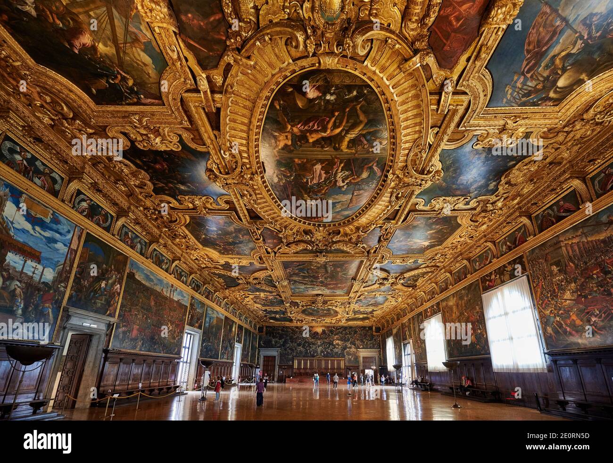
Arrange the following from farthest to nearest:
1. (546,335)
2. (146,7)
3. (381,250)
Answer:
(381,250), (546,335), (146,7)

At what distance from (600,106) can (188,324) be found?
20177 mm

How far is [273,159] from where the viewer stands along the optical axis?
9055mm

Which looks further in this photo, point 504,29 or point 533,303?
point 533,303

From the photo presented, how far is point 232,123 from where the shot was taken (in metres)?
7.86

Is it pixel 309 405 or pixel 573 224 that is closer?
pixel 573 224

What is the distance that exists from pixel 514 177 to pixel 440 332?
1327cm

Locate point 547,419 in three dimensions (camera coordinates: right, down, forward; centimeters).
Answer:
(712, 557, 880)

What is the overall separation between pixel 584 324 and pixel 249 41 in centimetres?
1205

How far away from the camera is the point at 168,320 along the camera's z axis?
15.7m

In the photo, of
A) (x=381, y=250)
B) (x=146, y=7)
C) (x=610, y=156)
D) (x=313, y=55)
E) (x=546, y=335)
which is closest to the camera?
(x=146, y=7)

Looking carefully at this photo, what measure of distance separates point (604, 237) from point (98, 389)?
1729 centimetres

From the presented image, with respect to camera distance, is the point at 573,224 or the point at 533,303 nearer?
the point at 573,224

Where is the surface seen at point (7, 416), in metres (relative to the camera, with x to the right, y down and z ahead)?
(-7.08, 4.38, 7.05)

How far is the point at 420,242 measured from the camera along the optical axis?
48.8ft

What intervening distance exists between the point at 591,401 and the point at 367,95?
427 inches

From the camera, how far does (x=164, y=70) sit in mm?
6527

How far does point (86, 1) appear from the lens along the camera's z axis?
536 cm

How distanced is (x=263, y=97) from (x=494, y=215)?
10.6 metres

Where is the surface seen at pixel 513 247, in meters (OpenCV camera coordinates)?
(8.94, 0.69, 12.86)

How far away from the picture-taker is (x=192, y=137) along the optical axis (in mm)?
8367

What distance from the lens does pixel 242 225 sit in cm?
1301
